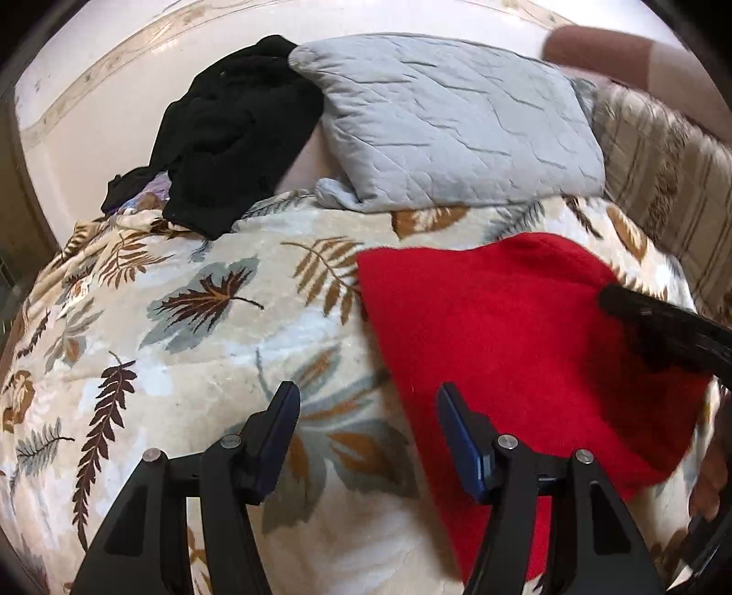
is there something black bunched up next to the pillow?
yes, there's a black piece of fabric bunched up to the left of the pillow.
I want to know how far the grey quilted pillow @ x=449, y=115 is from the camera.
319 mm
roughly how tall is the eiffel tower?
it's about 330 metres tall, counting the antennas.
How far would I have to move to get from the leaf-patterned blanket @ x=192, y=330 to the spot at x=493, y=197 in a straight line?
430 mm
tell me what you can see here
a red cloth is lying on a cream fabric covered in brown and grey leaves, with black gripper fingers in front of it and another black tool at the right edge. behind it are a grey quilted pillow and a heap of black fabric, with a pale wall at the back. there's also some striped fabric over on the right.
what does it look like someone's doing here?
it looks like the red cloth is being handled with grippers, maybe to fold it or spread it out.
